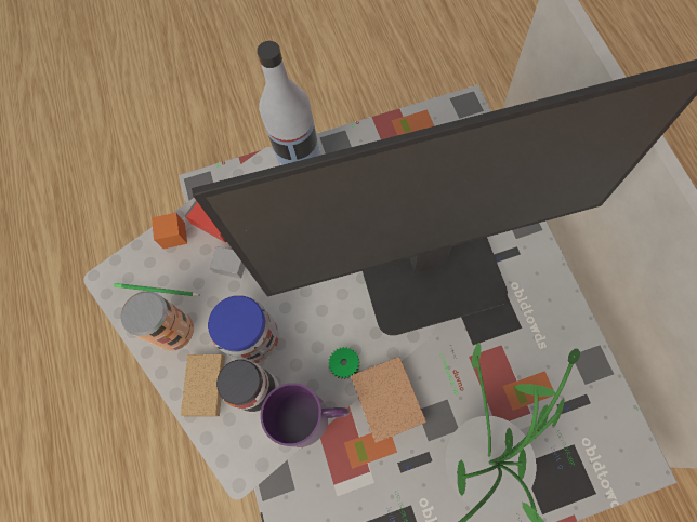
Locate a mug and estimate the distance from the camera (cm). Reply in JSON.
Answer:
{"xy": [296, 415], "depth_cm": 82.1}

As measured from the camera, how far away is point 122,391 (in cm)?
177.6

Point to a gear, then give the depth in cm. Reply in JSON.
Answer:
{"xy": [340, 358], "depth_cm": 83.6}

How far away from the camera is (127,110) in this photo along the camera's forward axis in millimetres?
2164

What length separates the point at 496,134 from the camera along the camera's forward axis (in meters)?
0.508

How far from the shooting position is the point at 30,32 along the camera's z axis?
2.335 meters

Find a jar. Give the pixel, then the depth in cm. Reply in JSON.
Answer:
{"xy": [245, 385], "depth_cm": 71.5}

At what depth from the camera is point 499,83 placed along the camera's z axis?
6.888ft

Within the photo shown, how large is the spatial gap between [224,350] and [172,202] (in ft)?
4.471

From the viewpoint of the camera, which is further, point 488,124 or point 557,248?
point 557,248

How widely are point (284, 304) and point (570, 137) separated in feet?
1.701

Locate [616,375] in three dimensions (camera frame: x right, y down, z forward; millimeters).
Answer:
(417, 179, 813)

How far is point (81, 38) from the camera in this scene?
2.308 meters

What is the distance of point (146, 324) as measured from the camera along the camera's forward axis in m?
0.764

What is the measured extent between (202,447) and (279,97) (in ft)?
1.745

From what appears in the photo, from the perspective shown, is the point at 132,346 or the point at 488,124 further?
the point at 132,346

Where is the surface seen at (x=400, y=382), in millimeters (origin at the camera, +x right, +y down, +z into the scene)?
(80, 184, 808)

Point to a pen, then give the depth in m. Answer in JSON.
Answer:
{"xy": [155, 289], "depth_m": 0.905}

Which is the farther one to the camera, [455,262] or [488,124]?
[455,262]

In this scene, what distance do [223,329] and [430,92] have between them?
5.318 feet

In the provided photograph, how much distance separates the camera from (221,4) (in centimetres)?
232.7
